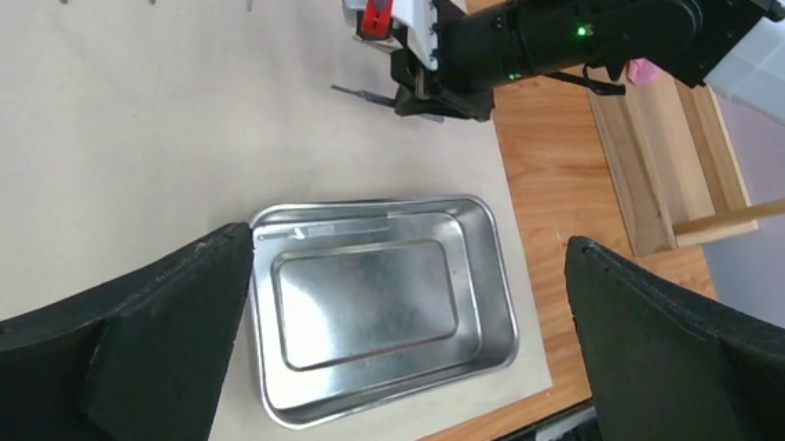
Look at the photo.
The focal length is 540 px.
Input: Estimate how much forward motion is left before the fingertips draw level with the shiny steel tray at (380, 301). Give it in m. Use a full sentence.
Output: Measured along the approach axis, the fingertips are short of the shiny steel tray at (380, 301) by 0.138 meters.
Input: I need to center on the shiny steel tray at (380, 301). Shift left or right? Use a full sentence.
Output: For alignment with the shiny steel tray at (380, 301), the direction of travel is left.
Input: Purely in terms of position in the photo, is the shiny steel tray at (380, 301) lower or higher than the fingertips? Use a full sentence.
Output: In the photo, the shiny steel tray at (380, 301) appears lower than the fingertips.
